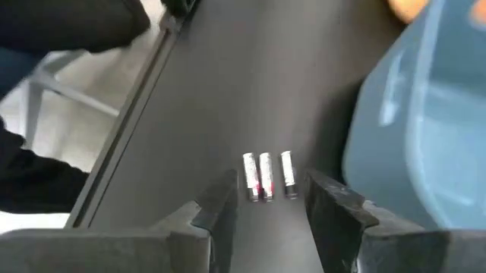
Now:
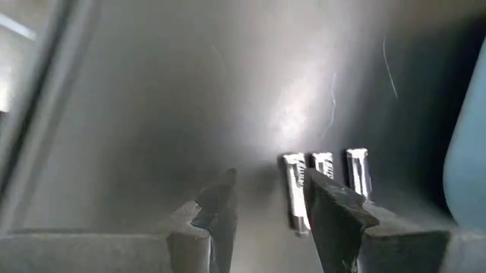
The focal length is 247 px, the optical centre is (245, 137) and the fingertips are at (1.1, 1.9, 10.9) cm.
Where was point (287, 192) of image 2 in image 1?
[244, 175]
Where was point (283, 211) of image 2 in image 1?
[242, 187]
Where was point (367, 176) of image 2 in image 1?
[292, 166]
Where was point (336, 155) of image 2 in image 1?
[273, 154]
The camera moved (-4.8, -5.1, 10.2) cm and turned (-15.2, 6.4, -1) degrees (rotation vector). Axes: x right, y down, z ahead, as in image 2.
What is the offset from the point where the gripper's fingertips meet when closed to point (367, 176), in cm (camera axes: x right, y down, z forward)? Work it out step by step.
Match in image 1: (292, 166)
Lens distortion: small
Corrected for the turn = (292, 166) rotated by (15.2, -6.4, 1) degrees = (264, 101)
Parallax in x = 264 - 367 = -103 px
Pixels from centre = 264 - 245 = 19 px
Depth = (focal length * move right - pixels from centre * move ahead) / parallax = (247 * (-4.8) - 19 * 10.2) / (-103) = (-1185.6 - 193.8) / (-103) = -1379.4 / (-103) = 13.4 cm
Right of the camera = (x - centre x) * depth / focal length = (367 - 245) * 13.4 / 247 = 6.6 cm
Down from the camera = (y - centre y) * depth / focal length = (176 - 137) * 13.4 / 247 = 2.1 cm
From the fingertips = (right, down, depth) - fingertips = (6.6, 2.1, 13.4) - (1.1, 1.9, 10.9) = (5.5, 0.2, 2.5) cm
If I closed now, would that point be between the fingertips? no
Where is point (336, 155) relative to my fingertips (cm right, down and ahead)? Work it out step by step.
Match in image 1: (273, 154)
Lens distortion: small
Corrected for the turn = (273, 154) rotated by (15.2, -6.4, 1) degrees = (246, 88)
Parallax in x = 246 - 336 = -90 px
Pixels from centre = 246 - 245 = 1 px
Depth = (focal length * move right - pixels from centre * move ahead) / parallax = (247 * (-4.8) - 1 * 10.2) / (-90) = (-1185.6 - 10.2) / (-90) = -1195.8 / (-90) = 13.3 cm
Right of the camera = (x - centre x) * depth / focal length = (336 - 245) * 13.3 / 247 = 4.9 cm
Down from the camera = (y - centre y) * depth / focal length = (155 - 137) * 13.3 / 247 = 1.0 cm
From the fingertips = (right, down, depth) - fingertips = (4.9, 1.0, 13.3) - (1.1, 1.9, 10.9) = (3.8, -0.9, 2.4) cm
If I closed now, would that point be between the fingertips? no
